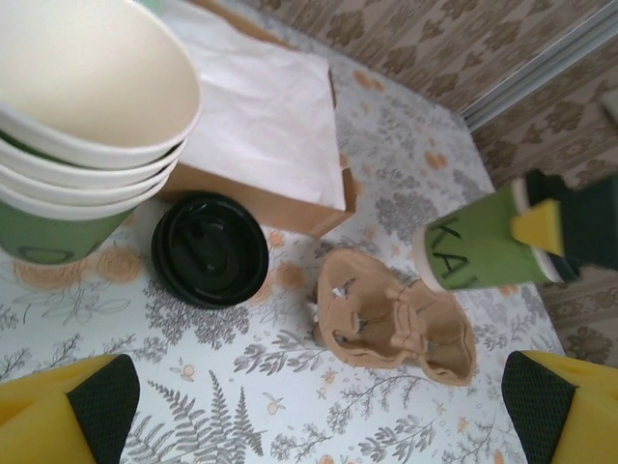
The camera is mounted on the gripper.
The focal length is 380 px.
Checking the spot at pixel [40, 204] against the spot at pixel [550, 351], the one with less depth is the spot at pixel [40, 204].
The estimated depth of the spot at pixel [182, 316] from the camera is 11 in.
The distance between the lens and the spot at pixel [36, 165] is 5 in.
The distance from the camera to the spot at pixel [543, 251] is 10 in.
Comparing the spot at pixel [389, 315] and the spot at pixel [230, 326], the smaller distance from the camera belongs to the spot at pixel [230, 326].
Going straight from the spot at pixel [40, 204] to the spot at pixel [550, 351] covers 29 in.
